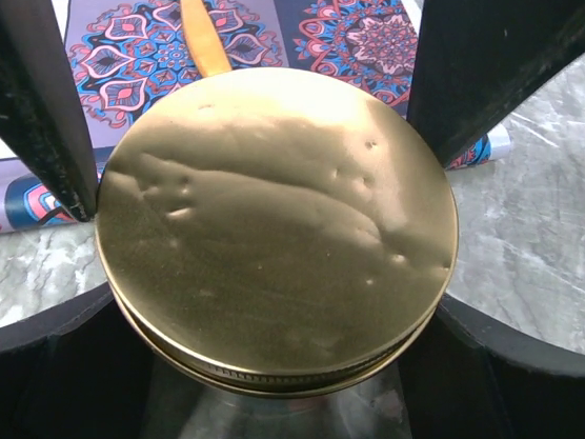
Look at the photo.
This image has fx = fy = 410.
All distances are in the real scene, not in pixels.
<question>Distance, the spot at (62, 290) to the spot at (188, 153)?</question>
<answer>Roughly 3.6 inches</answer>
<question>Guess how far the spot at (188, 153) is from the lens.</question>
<answer>Roughly 3.8 inches</answer>
<question>Which one is closer to the lens, the spot at (62, 290) or the spot at (410, 139), in this image?</question>
<answer>The spot at (410, 139)</answer>
<question>camera to the spot at (454, 230) distance pls</question>
<answer>Roughly 3.6 inches</answer>
<question>How far is the spot at (361, 172) from the spot at (506, 327)?</question>
<answer>Roughly 1.8 inches</answer>
<question>Guess how far the spot at (523, 97) is from the lens.</question>
<answer>Roughly 3.6 inches</answer>
